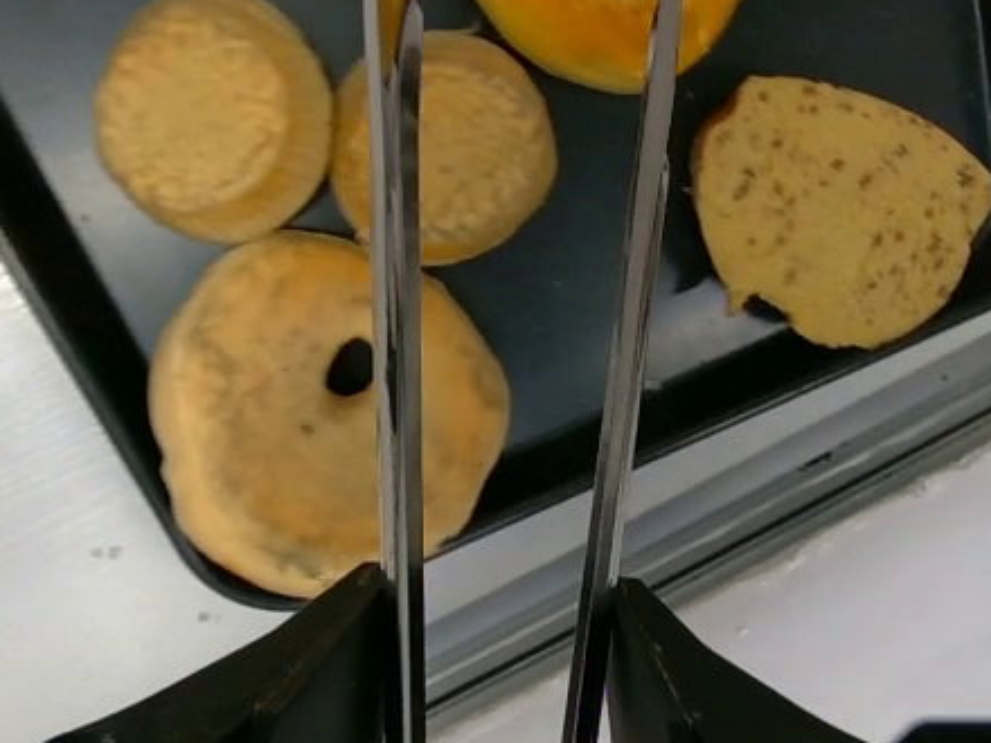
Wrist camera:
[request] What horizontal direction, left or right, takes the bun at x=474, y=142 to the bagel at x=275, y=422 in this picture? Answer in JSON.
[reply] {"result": "left"}
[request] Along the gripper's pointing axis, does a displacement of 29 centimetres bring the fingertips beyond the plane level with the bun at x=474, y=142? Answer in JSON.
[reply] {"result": true}
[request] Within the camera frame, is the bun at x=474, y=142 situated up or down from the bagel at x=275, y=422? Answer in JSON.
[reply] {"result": "up"}
